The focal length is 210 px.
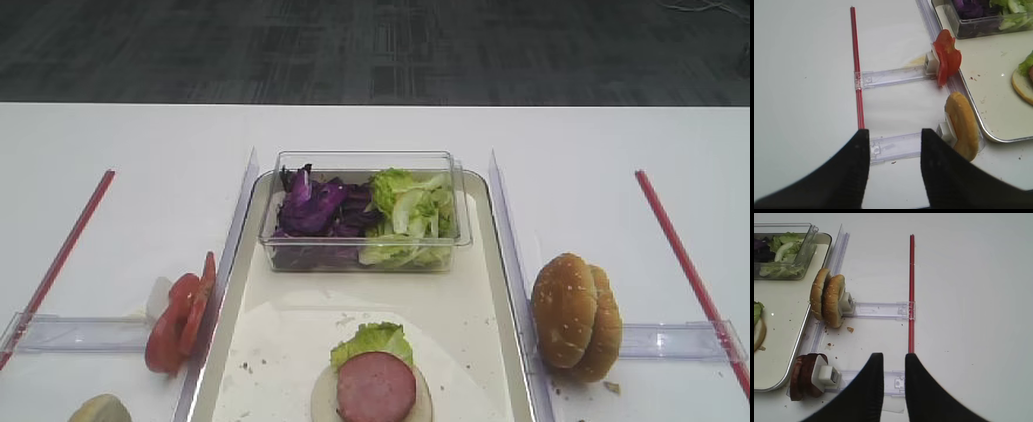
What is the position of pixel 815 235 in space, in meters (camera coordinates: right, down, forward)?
(-0.182, -0.172, 0.490)

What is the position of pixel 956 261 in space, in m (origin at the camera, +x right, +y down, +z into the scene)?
(0.139, -0.109, 0.477)

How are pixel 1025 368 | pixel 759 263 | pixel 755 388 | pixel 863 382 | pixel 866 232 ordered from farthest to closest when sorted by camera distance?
pixel 866 232
pixel 759 263
pixel 1025 368
pixel 755 388
pixel 863 382

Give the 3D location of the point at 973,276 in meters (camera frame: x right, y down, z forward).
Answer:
(0.165, -0.074, 0.451)

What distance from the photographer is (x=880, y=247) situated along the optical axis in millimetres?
511

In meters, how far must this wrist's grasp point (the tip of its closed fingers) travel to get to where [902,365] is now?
0.231

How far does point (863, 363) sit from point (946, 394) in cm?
28.2

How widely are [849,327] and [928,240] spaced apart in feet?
0.962

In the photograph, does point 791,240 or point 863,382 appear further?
point 791,240

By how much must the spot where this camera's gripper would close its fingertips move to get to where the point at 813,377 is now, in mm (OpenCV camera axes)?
(-105, 53, 159)

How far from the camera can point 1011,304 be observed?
16.01 inches

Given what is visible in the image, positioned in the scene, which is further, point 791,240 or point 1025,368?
point 791,240

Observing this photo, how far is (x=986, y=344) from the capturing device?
0.361 m

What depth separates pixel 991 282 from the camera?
43.9 cm

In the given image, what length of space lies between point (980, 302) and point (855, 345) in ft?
0.815

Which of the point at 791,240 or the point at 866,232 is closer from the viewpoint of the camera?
the point at 791,240

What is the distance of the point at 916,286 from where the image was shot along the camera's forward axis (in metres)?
0.438

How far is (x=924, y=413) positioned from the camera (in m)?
0.066

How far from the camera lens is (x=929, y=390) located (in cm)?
8.0

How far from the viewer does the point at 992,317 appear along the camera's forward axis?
39.1 centimetres

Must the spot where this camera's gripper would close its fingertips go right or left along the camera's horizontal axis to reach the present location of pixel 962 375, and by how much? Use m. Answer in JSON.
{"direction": "right", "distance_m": 0.105}

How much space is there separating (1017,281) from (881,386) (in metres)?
0.434

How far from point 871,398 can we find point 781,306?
400mm

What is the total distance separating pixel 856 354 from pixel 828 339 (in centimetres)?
6.0

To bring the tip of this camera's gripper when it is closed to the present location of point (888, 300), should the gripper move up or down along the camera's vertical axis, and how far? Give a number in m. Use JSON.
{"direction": "up", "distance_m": 0.054}

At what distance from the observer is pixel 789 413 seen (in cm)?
30.8

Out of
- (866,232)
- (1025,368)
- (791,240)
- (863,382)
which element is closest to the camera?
(863,382)
